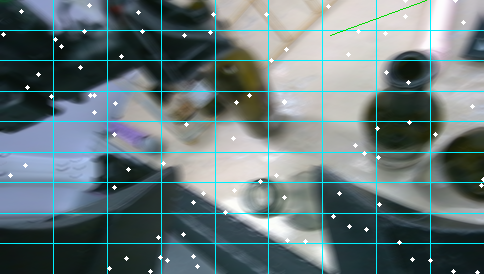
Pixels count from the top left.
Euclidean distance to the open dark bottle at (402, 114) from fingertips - 16 cm
